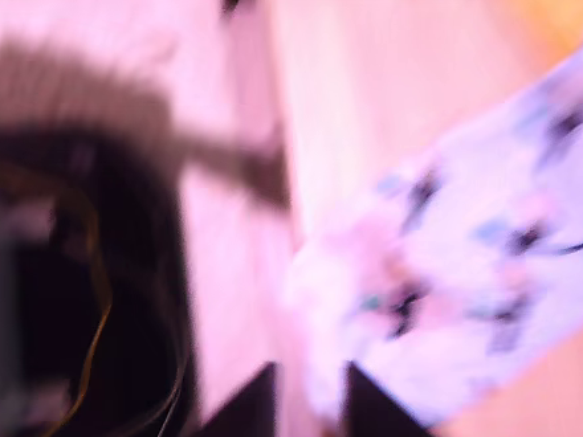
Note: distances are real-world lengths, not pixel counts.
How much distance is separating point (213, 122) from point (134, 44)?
1.53 inches

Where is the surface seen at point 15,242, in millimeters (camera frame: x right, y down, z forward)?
(-89, 8, 196)

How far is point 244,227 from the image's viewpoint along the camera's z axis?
0.202 m

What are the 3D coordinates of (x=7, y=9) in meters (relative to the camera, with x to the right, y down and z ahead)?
(-0.097, -0.071, 0.211)

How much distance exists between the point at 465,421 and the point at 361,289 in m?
0.052

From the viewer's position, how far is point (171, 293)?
19.8 centimetres

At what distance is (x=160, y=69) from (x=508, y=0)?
12.5 centimetres

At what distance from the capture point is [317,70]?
0.674 ft

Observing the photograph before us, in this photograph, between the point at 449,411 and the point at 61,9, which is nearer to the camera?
the point at 449,411

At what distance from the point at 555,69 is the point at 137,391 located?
0.178 m

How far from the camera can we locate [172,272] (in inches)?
7.83

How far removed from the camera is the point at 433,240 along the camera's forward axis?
19.5 cm

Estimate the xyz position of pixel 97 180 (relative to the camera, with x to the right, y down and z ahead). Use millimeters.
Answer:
(-65, -12, 203)

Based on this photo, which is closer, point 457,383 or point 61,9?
point 457,383

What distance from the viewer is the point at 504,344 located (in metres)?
0.188

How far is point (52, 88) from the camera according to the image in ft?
0.680

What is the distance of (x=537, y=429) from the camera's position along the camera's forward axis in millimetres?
185

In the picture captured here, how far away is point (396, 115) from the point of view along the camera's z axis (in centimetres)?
20.4

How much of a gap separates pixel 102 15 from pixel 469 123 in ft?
0.432

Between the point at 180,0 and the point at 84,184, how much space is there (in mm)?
74
